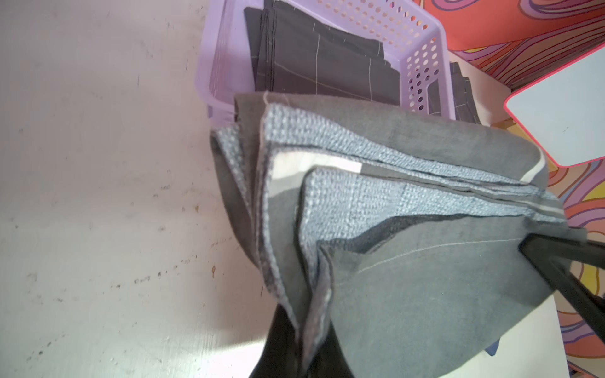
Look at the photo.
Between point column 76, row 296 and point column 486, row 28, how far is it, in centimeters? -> roughly 82.7 cm
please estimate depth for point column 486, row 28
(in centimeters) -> roughly 50.1 cm
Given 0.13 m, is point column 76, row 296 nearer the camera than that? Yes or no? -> no
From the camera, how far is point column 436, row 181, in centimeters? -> roughly 12.8 cm
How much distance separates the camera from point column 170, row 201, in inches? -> roughly 8.4 in
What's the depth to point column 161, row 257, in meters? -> roughly 0.202 m
